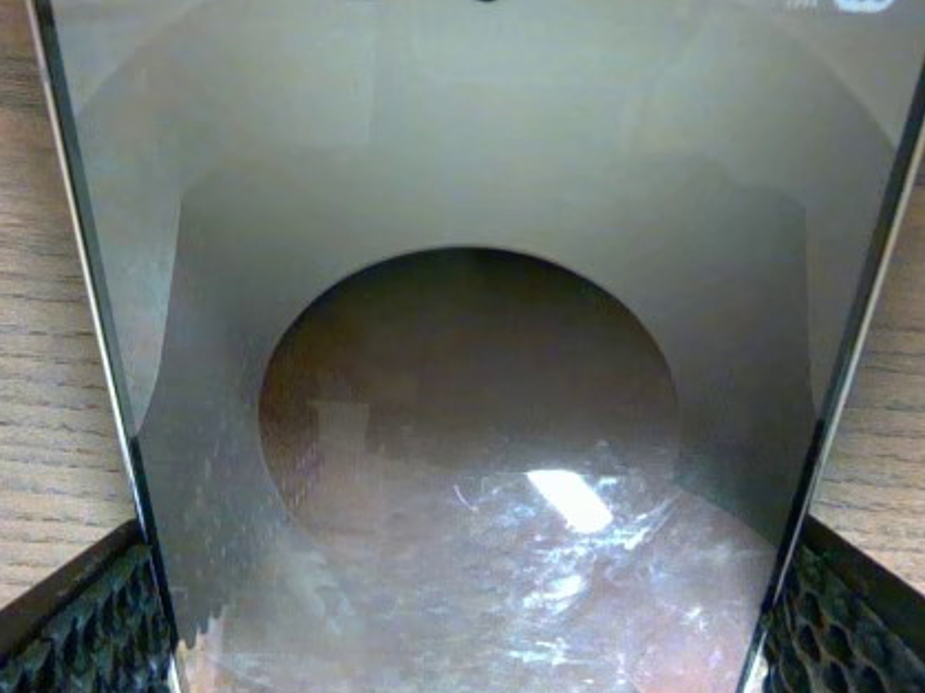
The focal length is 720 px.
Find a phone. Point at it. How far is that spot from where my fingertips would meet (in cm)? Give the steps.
Where the fingertips would meet: at (451, 561), depth ≈ 9.5 cm
Phone: at (488, 153), depth ≈ 6.8 cm
Forward = object depth - fingertip depth = 6.8 - 9.5 = -2.7 cm
Right of the fingertips ≈ 0.4 cm
Down from the fingertips ≈ -4.8 cm
Straight-line distance = √(forward² + right² + down²) = √((-2.7)² + 0.4² + (-4.8)²) = 5.5 cm
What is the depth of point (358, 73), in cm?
6.5
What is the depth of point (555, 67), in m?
0.064
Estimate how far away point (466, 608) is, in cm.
9.3
